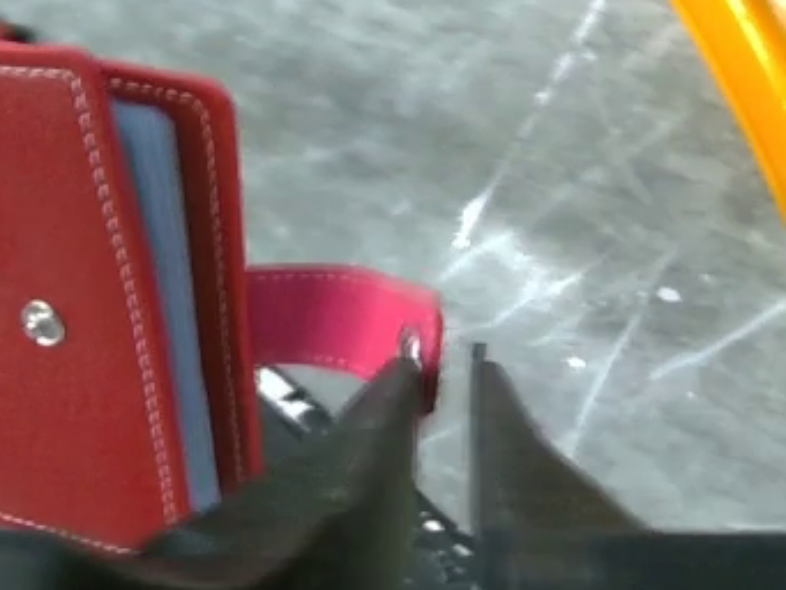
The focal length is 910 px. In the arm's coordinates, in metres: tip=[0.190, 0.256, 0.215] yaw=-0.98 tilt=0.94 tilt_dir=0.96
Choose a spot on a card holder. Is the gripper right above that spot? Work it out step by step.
Card holder: at (47, 365)
Spot straight below the gripper: (721, 305)
Offset right in the picture ≈ -0.074 m
Offset up in the picture ≈ 0.000 m
Picture right, in the arm's axes = (cos(yaw), sin(yaw)) = (cos(-0.98), sin(-0.98)) = (0.557, -0.830)
Picture up, in the arm's axes = (-sin(yaw), cos(yaw)) = (0.830, 0.557)
Move = offset right · picture right + offset up · picture up = -0.074 · (0.557, -0.830) + 0.000 · (0.830, 0.557) = (-0.041, 0.061) m
Goal = tip + move = (0.190, 0.256) + (-0.041, 0.061) = (0.149, 0.317) m
Distance to move = √((-0.041)² + 0.061²) = 0.073 m
Lined up (within 0.02 m)? 0.073 ≥ 0.02, so no
